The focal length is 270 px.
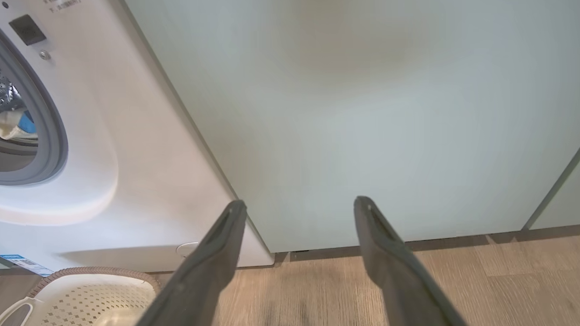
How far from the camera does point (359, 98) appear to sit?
24.5 cm

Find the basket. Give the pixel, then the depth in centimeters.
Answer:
(65, 313), 48.3 centimeters

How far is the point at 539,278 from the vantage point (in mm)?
414

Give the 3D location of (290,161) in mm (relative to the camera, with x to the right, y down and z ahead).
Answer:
(1, -1, 305)

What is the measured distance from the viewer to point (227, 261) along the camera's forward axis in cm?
8.3

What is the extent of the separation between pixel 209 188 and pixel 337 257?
30.8 centimetres

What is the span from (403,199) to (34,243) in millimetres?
660

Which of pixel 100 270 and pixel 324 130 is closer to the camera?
pixel 324 130

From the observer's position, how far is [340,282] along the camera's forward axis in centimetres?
48.2

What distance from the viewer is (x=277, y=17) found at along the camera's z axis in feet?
0.654

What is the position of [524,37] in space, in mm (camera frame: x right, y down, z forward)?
(187, -101, 198)

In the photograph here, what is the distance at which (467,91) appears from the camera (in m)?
0.234

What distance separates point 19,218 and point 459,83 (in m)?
0.657

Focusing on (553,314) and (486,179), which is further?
(553,314)

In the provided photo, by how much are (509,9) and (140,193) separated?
42.9 cm

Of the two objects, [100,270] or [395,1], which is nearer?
[395,1]

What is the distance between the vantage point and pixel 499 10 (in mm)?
187

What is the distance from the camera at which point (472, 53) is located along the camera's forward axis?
0.690 feet
